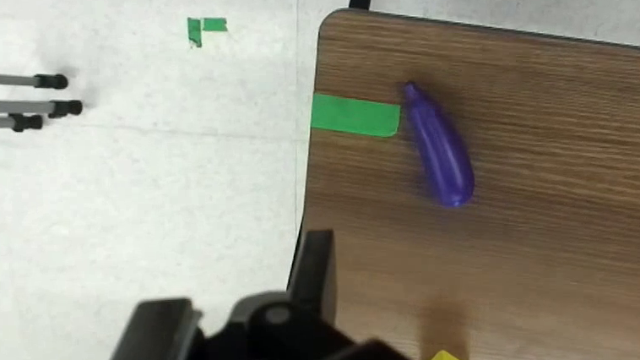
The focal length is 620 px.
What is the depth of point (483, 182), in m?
0.45
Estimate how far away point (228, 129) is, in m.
1.18
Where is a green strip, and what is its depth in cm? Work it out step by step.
Position in the image: (356, 114)
Edge pixels: (311, 111), (399, 121)
Size in the image = sqrt((399 - 311)^2 + (121 - 111)^2) = 89 px
Actual size ≈ 6.2 cm
Distance from the camera = focal length * actual size / size in the image = 620 * 6.2 / 89 = 43.2 cm
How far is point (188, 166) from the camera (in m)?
1.21
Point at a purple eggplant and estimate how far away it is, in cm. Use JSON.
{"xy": [441, 145], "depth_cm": 40.1}
